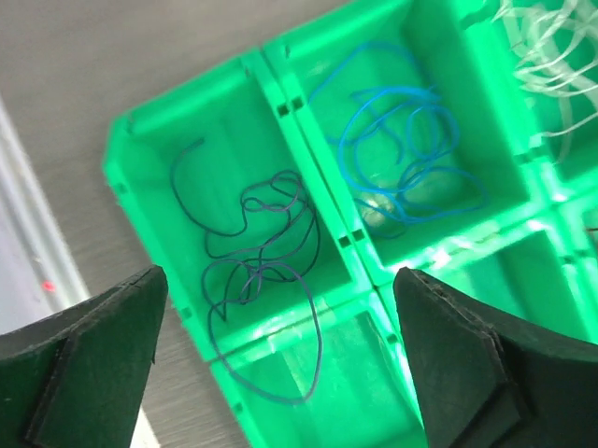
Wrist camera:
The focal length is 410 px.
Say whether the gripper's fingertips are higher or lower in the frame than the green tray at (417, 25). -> Lower.
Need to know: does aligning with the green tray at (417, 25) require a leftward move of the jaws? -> No.
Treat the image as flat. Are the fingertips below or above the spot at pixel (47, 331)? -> Above.
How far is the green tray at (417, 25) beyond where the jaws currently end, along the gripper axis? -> 8 in.
